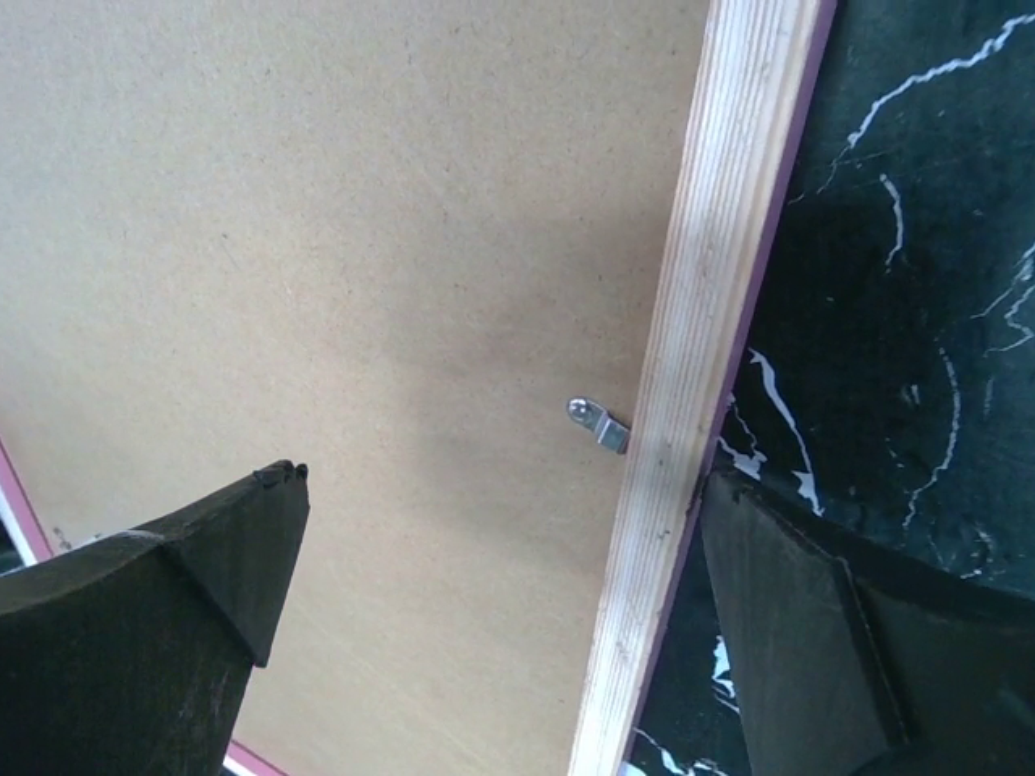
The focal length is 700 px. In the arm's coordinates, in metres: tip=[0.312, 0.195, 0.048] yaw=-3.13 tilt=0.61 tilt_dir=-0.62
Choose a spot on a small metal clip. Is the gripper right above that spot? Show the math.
Small metal clip: at (587, 413)
Going straight down, the gripper lands at: (559, 415)
Offset right in the image ~ 0.008 m
Offset up in the image ~ 0.004 m
Image right, in the arm's axes = (cos(yaw), sin(yaw)) = (cos(-3.13), sin(-3.13)) = (-1.000, -0.012)
Image up, in the arm's axes = (-sin(yaw), cos(yaw)) = (0.012, -1.000)
Move = offset right * image right + offset up * image up = 0.008 * (-1.000, -0.012) + 0.004 * (0.012, -1.000) = (-0.008, -0.004) m
Goal = tip + move = (0.312, 0.195) + (-0.008, -0.004) = (0.304, 0.191) m
Length of the move = sqrt((-0.008)**2 + (-0.004)**2) = 0.009 m
Lined up (within 0.02 m)? 0.009 < 0.02, so yes
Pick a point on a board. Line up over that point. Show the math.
Board: at (283, 225)
Going straight down, the gripper lands at: (559, 415)
Offset right in the image ~ -0.082 m
Offset up in the image ~ 0.036 m
Image right, in the arm's axes = (cos(yaw), sin(yaw)) = (cos(-3.13), sin(-3.13)) = (-1.000, -0.012)
Image up, in the arm's axes = (-sin(yaw), cos(yaw)) = (0.012, -1.000)
Move = offset right * image right + offset up * image up = -0.082 * (-1.000, -0.012) + 0.036 * (0.012, -1.000) = (0.082, -0.035) m
Goal = tip + move = (0.312, 0.195) + (0.082, -0.035) = (0.394, 0.160) m
Length of the move = sqrt(0.082**2 + (-0.035)**2) = 0.089 m
Lined up before the move (within 0.02 m)? 0.089 >= 0.02, so no
